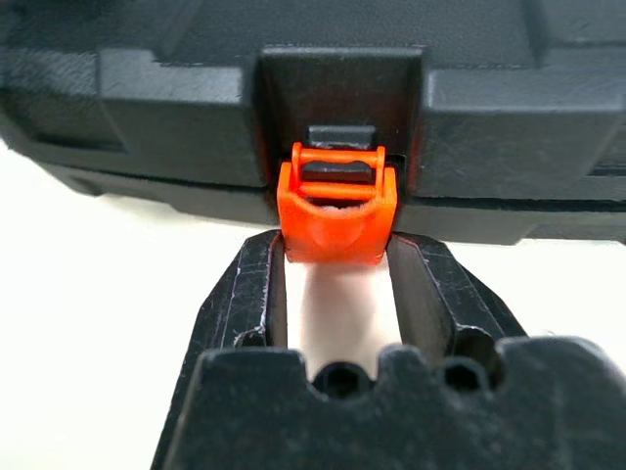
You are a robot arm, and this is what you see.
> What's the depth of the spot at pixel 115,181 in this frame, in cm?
About 13 centimetres.
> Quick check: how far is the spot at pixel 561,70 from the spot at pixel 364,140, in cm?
About 4 centimetres.
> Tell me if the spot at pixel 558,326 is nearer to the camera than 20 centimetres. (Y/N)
Y.
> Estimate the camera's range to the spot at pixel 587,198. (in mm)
About 94 millimetres.
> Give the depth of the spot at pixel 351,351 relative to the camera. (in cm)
About 12 centimetres.
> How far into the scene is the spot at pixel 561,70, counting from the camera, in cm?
About 8 centimetres.
